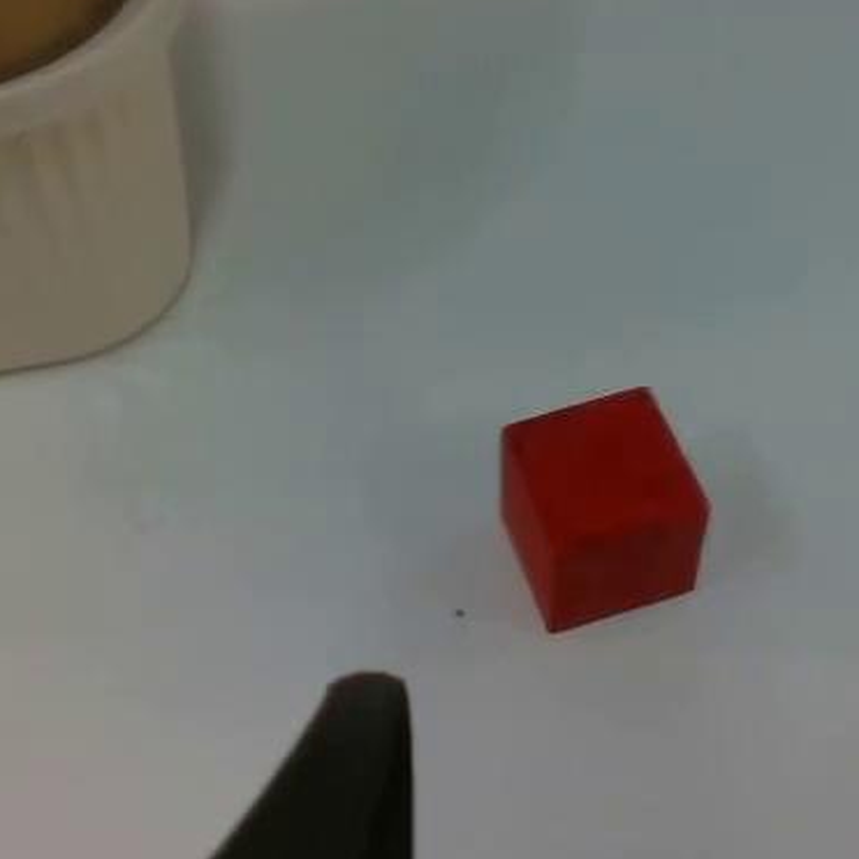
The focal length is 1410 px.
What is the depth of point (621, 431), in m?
0.413
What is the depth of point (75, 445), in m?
0.484
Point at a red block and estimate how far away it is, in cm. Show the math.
Pixel: (605, 510)
Opposite edges: (574, 408), (635, 607)
Size in pixels = sqrt((635 - 574)^2 + (607 - 408)^2) = 208 px
True size ≈ 6.4 cm
Depth = focal length * true size / size in pixels = 1410 * 6.4 / 208 = 43.4 cm
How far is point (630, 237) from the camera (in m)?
0.552
